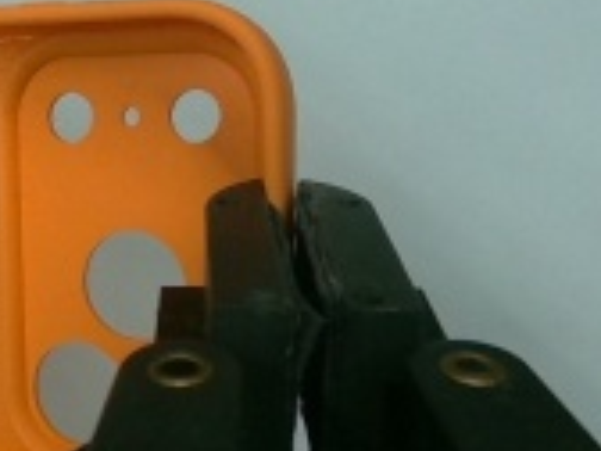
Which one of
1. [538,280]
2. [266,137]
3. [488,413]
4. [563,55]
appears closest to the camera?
[488,413]

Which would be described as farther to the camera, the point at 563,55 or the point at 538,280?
the point at 563,55

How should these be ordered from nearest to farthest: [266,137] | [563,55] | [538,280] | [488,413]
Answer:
[488,413]
[266,137]
[538,280]
[563,55]

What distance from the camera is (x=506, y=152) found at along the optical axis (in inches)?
8.83

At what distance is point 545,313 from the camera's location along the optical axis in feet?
0.685

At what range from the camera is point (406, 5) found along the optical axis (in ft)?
0.784

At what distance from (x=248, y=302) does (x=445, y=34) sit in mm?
182

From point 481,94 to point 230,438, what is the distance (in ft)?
0.614

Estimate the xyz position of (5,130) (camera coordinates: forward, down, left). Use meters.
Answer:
(0.097, -0.012, 0.038)

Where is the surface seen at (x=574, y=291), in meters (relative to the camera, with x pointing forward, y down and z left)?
(0.212, 0.017, -0.070)

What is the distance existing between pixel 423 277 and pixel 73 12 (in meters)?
0.141

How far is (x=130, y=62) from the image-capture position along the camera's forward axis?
9.2 cm

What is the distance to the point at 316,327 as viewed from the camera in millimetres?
80

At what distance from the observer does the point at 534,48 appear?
237mm

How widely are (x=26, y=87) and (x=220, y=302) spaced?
0.043 meters

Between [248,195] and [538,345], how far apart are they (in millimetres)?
137

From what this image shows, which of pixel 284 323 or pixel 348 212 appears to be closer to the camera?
pixel 284 323

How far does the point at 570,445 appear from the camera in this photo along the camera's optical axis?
6.2 cm

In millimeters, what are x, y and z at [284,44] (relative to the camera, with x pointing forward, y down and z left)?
(231, -54, 5)

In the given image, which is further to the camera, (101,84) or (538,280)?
(538,280)

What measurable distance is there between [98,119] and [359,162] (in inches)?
5.20

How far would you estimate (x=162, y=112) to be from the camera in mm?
92

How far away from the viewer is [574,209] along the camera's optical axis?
8.65 inches
